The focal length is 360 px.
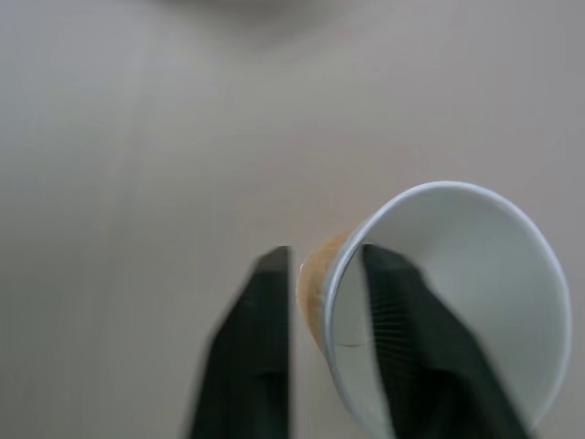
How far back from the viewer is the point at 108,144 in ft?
0.524

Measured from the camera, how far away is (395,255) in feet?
0.287

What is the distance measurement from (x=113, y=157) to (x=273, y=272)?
0.376 feet

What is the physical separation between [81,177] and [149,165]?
2.9cm

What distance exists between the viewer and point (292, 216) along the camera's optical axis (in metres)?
0.173

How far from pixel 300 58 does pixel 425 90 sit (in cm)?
7.0

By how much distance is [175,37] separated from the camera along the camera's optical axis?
16.8 cm

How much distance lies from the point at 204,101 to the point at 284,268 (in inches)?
4.55

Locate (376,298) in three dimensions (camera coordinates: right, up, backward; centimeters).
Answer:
(2.0, -1.8, -8.3)

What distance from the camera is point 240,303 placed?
7.5 centimetres

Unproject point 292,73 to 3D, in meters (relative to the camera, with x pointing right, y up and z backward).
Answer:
(0.002, 0.073, -0.179)

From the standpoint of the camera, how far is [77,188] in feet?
0.511

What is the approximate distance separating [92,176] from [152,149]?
0.028m

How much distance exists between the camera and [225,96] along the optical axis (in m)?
0.172

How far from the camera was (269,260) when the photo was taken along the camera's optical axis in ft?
0.283

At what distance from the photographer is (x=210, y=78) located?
0.171 m

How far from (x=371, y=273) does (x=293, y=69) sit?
130mm

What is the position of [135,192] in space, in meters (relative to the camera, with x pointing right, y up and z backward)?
(-0.068, 0.012, -0.160)
